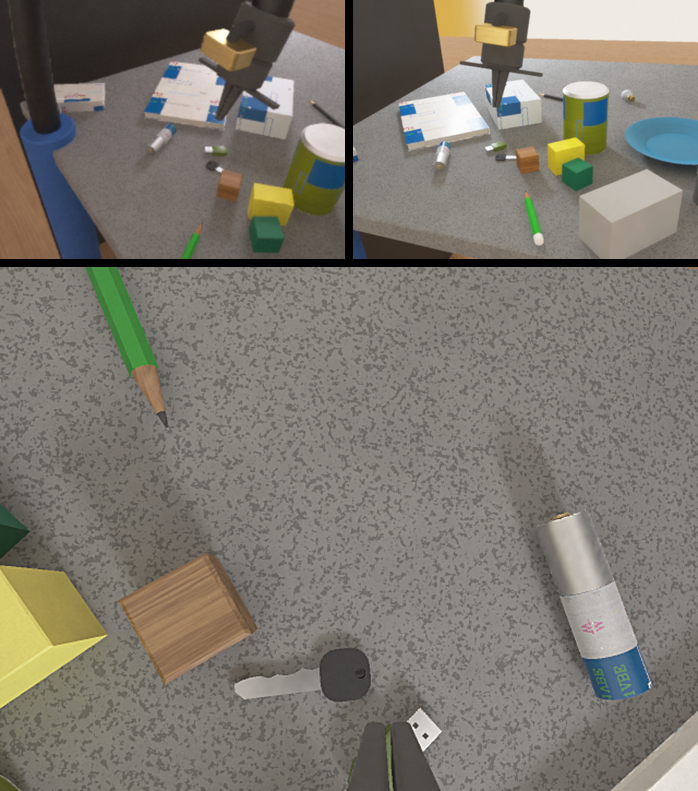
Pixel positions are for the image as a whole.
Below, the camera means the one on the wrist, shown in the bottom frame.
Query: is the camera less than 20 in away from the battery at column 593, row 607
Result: yes
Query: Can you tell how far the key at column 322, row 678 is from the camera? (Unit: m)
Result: around 0.191 m
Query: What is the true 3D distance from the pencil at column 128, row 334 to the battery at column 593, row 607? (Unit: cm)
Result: around 19.9 cm
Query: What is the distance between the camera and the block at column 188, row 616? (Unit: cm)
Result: around 16.4 cm
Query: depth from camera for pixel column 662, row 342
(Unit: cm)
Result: around 22.7 cm
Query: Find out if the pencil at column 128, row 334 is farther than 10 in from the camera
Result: no
